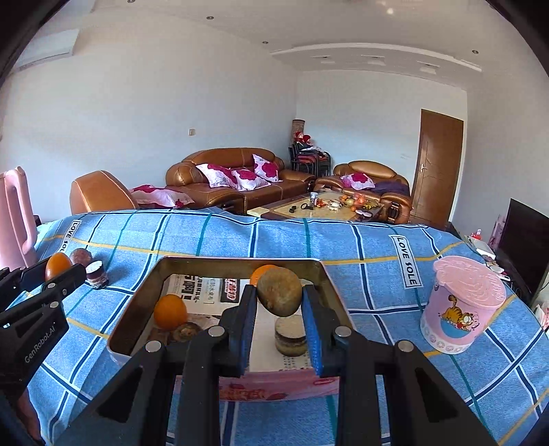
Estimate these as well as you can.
Prompt: How much more depth does the surface at <278, 364> have than the brown fruit located at <280, 296>?
Response: about 5.6 cm

Prompt: How far away from the viewer does the tin located at <137, 302> sit?
Response: about 16.8 cm

Prompt: What distance separates the surface at <305, 149> from the camera?
Response: about 366.2 cm

Prompt: How far from the camera would you say the surface at <271, 178> is?
Response: about 291.2 cm

Prompt: Which object lies further away from the lens, the surface at <381, 324> or the surface at <322, 415>?
Response: the surface at <381, 324>

